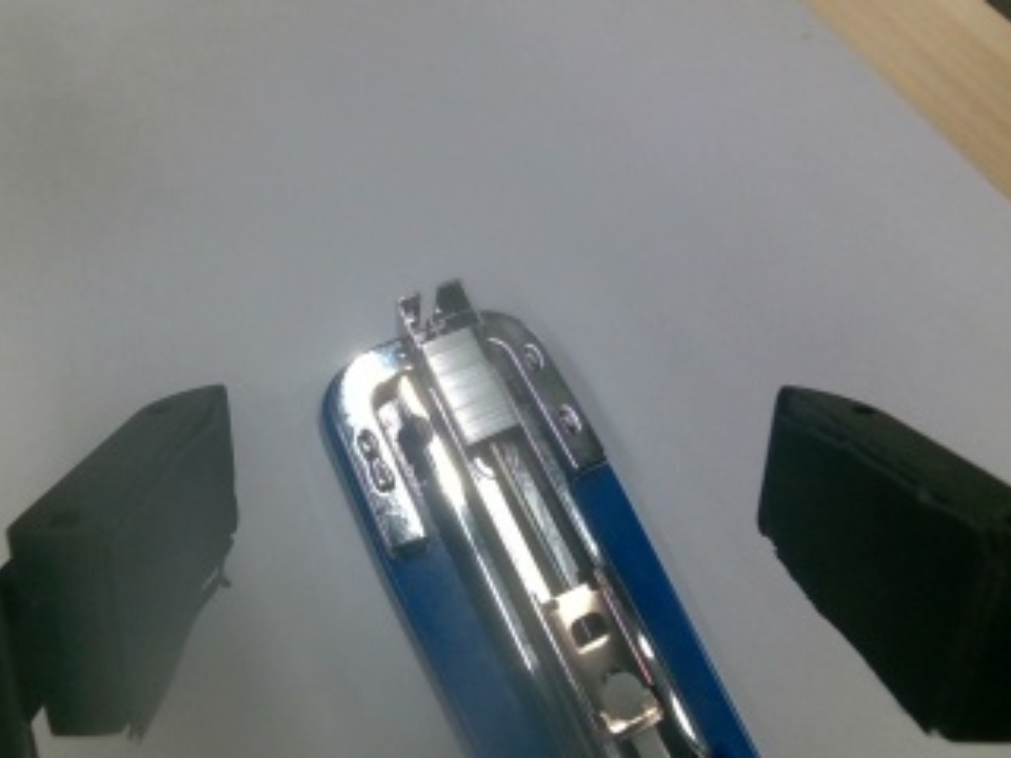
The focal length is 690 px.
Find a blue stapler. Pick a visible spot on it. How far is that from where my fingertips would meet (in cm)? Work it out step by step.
Where the fingertips would meet: at (489, 418), depth ≈ 11.2 cm
Blue stapler: at (532, 592), depth ≈ 12.6 cm
Forward = object depth − fingertip depth = 12.6 − 11.2 = 1.4 cm
Right of the fingertips ≈ 0.9 cm
Down from the fingertips ≈ 3.3 cm
Total distance = √(forward² + right² + down²) = √(1.4² + 0.9² + 3.3²) = 3.7 cm
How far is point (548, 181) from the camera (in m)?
0.207
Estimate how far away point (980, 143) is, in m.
0.249
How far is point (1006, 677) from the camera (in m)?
0.065
